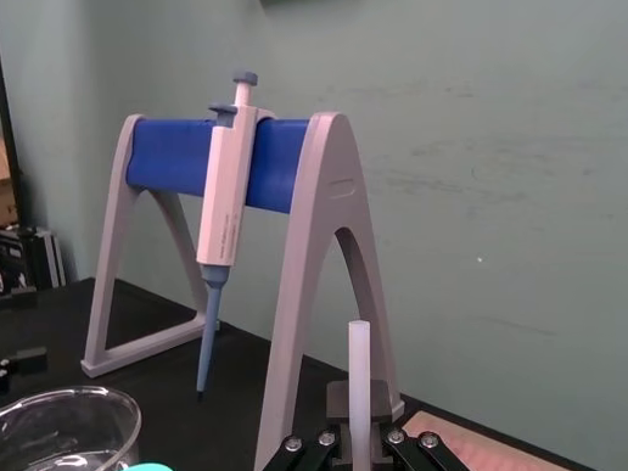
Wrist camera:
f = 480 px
**Question:** What distance is pixel <180, 140> from the camera at? I need it in cm. Leave out the unit.
**Answer:** 44.7

**Question:** What distance is pixel <498, 15> from the camera at? I need it in cm. Leave out the unit.
**Answer:** 59.1

**Question:** What distance is pixel <247, 470> from the camera at? I need it in cm. Leave out the unit.
**Answer:** 38.2

**Question:** What distance is pixel <589, 268> from the camera at? I need it in cm. Leave out the unit.
**Answer:** 58.8

**Question:** What distance is pixel <391, 111> from the camera at? I need it in cm. Leave out the unit.
**Answer:** 72.0

**Question:** What distance is pixel <307, 287> from the camera at? I need it in cm. Leave out the unit.
**Answer:** 32.6

**Question:** How far back from the lens is pixel <576, 132>? I need it in cm. Leave out the unit.
**Answer:** 56.5

**Question:** Could you work out the distance between pixel <576, 132> and pixel <391, 111>? I need it in cm. Leave out the unit.
**Answer:** 26.1

